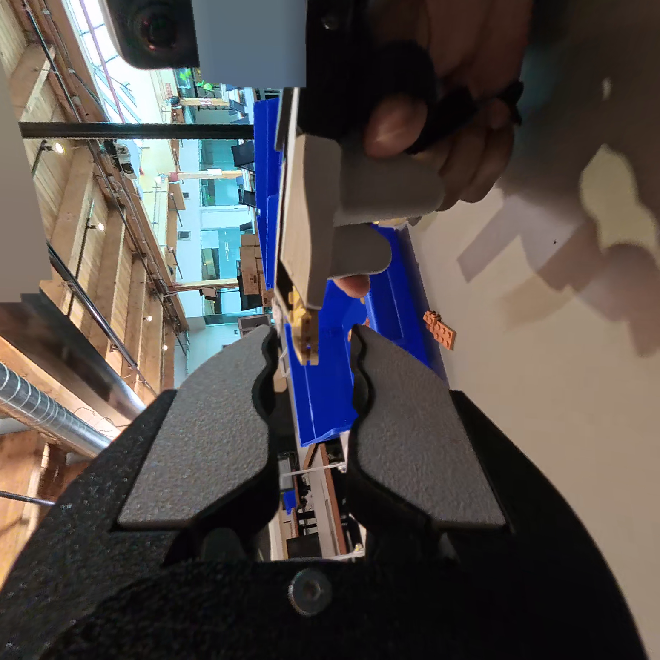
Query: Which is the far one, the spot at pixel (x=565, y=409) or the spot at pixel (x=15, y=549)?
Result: the spot at pixel (x=15, y=549)
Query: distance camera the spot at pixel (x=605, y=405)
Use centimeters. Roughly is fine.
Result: 16 cm
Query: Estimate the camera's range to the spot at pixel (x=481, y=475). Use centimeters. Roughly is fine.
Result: 7 cm
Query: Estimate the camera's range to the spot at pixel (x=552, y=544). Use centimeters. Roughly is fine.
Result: 6 cm
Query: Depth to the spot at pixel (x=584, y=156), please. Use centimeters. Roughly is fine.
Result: 17 cm
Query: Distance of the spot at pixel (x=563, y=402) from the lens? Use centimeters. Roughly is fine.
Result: 18 cm
